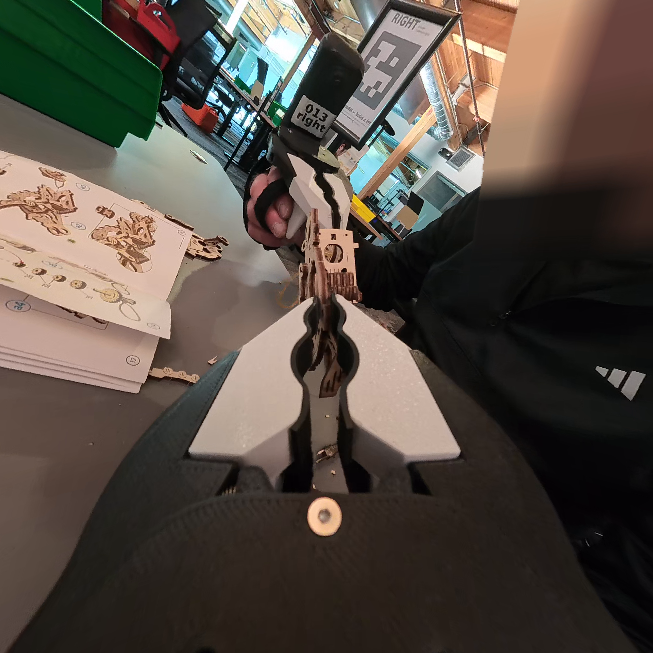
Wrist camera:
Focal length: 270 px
**Question:** Do you think the spot at pixel (452, 125) or the spot at pixel (470, 296) is closer to the camera? Tell me briefly.
**Answer:** The spot at pixel (470, 296) is closer to the camera.

**Question:** Which lies at the greater depth: the spot at pixel (207, 103) or the spot at pixel (160, 294)? Tell me briefly.
**Answer:** It's the spot at pixel (207, 103).

**Question:** Depth reading at the spot at pixel (306, 343), in cm? Round it. Tell me briefly.
**Answer:** 10 cm from the camera.

**Question:** Camera-wise, the spot at pixel (301, 149) or the spot at pixel (147, 453), which is closer? Tell me briefly.
**Answer:** The spot at pixel (147, 453) is nearer.

**Question:** Report the point-to-point distance between the spot at pixel (306, 343) and the spot at pixel (207, 103). (Unit: cm) Round it. Tell me briefly.
**Answer:** My estimate is 552 cm.

**Question:** If you measured straight from the spot at pixel (160, 294) to the spot at pixel (301, 149) with a ruler, what would you get, in cm? Round it. Tell me briefly.
**Answer:** Somewhere around 19 cm.

